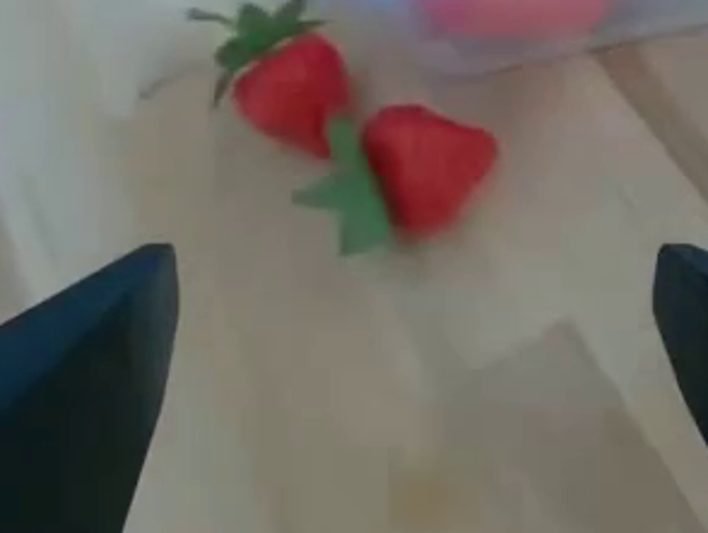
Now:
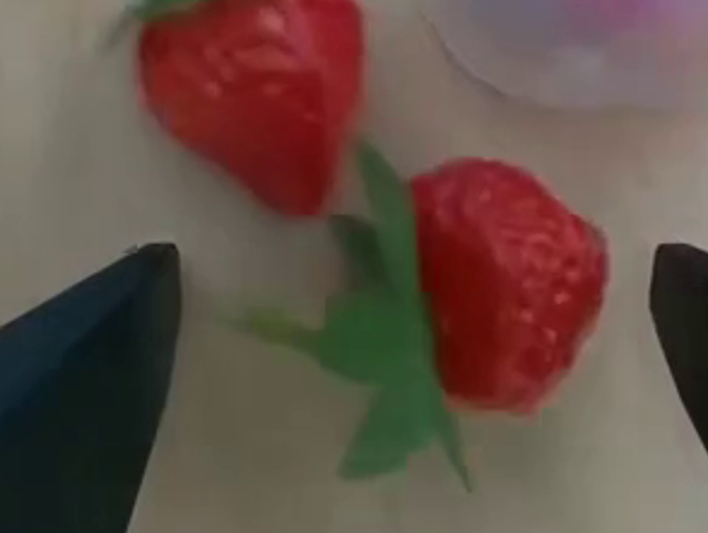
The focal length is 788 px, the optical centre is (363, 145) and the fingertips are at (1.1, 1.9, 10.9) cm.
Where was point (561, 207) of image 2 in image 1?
[448, 122]
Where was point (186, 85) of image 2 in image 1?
[256, 102]
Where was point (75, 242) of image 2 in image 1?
[231, 195]
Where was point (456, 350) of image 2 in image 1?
[398, 204]
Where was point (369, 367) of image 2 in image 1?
[337, 202]
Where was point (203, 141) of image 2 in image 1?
[273, 129]
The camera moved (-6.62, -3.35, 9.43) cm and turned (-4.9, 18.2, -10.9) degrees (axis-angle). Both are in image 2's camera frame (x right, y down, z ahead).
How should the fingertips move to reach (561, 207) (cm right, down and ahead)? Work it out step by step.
Same point in image 1: (448, 122)
Lens distortion: small
With the camera's turn undone = (448, 122) rotated by (4.9, -18.2, 10.9) degrees = (206, 46)
Shift in x = 206 - 561 = -355 px
Pixels from centre = 206 - 363 = -157 px
Depth = (focal length × move right - pixels from centre × move ahead) / shift = (788 × (-6.62) - (-157) × 9.43) / (-355) = (-5216.56 - (-1480.51)) / (-355) = -3736.05 / (-355) = 10.5 cm
Right of the camera = (x - centre x) × depth / focal length = (561 - 363) × 10.5 / 788 = 2.6 cm
Down from the camera = (y - centre y) × depth / focal length = (207 - 145) × 10.5 / 788 = 0.8 cm
Offset = (right, down, depth) - fingertips = (2.6, 0.8, 10.5) - (1.1, 1.9, 10.9) = (1.5, -1.1, -0.4) cm
Between the fingers? maybe
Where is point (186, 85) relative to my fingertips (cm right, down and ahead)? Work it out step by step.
Same point in image 1: (256, 102)
Lens distortion: small
With the camera's turn undone = (256, 102) rotated by (4.9, -18.2, 10.9) degrees = (-3, -21)
Shift in x = -3 - 186 = -189 px
Pixels from centre = -3 - 363 = -366 px
Depth = (focal length × move right - pixels from centre × move ahead) / shift = (788 × (-6.62) - (-366) × 9.43) / (-189) = (-5216.56 - (-3451.38)) / (-189) = -1765.18 / (-189) = 9.3 cm
Right of the camera = (x - centre x) × depth / focal length = (186 - 363) × 9.3 / 788 = -2.1 cm
Down from the camera = (y - centre y) × depth / focal length = (85 - 145) × 9.3 / 788 = -0.7 cm
Offset = (right, down, depth) - fingertips = (-2.1, -0.7, 9.3) - (1.1, 1.9, 10.9) = (-3.2, -2.6, -1.6) cm
Between the fingers? no
